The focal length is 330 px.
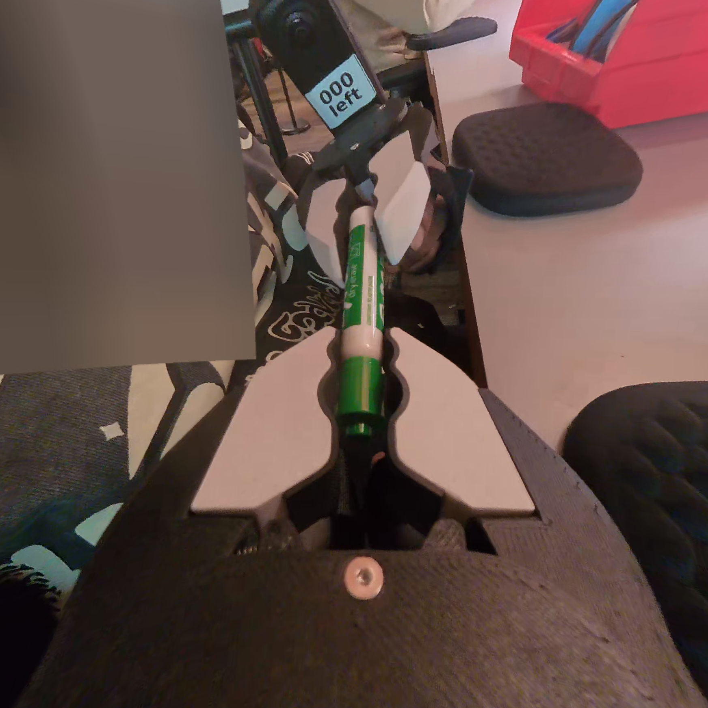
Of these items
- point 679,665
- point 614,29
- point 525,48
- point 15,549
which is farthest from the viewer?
point 525,48

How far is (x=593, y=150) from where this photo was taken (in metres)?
0.256

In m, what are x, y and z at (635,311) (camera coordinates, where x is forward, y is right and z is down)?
(0.179, 0.159, -0.024)

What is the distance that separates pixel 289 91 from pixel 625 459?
12.489 feet

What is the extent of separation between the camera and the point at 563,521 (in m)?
0.061

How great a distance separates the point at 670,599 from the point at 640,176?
0.897 feet

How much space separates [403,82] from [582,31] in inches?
24.13

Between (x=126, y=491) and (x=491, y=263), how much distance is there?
0.777ft

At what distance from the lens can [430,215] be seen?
0.209m

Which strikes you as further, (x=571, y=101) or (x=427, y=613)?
(x=571, y=101)

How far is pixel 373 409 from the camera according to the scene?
0.358 ft

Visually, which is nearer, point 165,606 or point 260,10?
point 165,606

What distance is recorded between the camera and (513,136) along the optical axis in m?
0.290

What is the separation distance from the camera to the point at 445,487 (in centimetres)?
6.7

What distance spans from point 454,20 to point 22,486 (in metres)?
1.052

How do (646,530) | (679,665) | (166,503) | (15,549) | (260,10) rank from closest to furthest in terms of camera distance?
(679,665) → (166,503) → (646,530) → (15,549) → (260,10)

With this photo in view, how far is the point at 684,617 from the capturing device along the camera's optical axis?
91 mm

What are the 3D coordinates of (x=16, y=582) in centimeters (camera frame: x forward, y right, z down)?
(14.8, -14.7, 10.0)

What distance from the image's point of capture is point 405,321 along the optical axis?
21.3 cm

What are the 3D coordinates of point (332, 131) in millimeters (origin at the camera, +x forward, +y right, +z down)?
(236, -15, -160)

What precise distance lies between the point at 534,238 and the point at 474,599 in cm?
24.7

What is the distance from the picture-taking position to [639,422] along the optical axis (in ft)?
0.413
